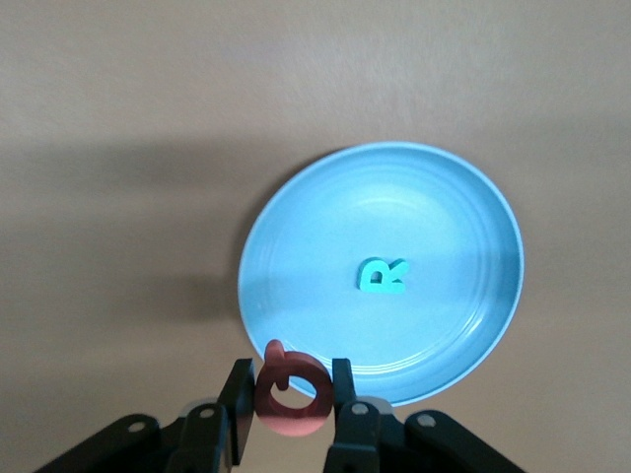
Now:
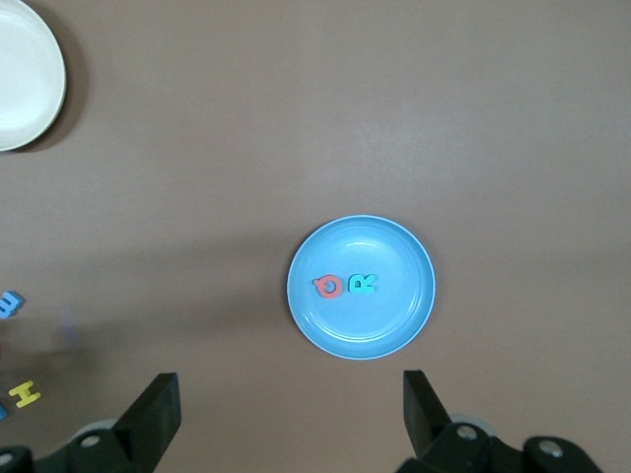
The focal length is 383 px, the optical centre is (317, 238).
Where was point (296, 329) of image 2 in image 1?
[251, 352]
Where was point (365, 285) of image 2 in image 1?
[390, 279]
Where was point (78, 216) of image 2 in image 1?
out of view
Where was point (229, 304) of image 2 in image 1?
[124, 300]
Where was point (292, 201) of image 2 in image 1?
[256, 101]
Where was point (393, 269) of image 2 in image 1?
[444, 253]
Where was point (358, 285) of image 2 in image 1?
[377, 279]
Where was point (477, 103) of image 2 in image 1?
out of view
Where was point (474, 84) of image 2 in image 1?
out of view
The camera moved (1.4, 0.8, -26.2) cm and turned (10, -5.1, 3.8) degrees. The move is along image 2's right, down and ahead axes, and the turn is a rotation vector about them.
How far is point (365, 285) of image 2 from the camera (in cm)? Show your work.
In image 1: (390, 279)
Lens distortion: small
Without the rotation = (390, 279) rotated by (-10, 5.1, -3.8) degrees = (434, 344)
Shift in x = 434 - 365 = 69 px
Pixels from centre = 434 - 317 = 117 px
Depth = (focal length * move right - pixels from centre * move ahead) / shift = (383 * 1.4 - 117 * (-26.2)) / 69 = (536.2 - (-3065.4)) / 69 = 3601.6 / 69 = 52.2 cm
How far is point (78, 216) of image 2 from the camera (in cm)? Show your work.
In image 1: out of view, so can't triangulate
Estimated depth ≈ 52.3 cm
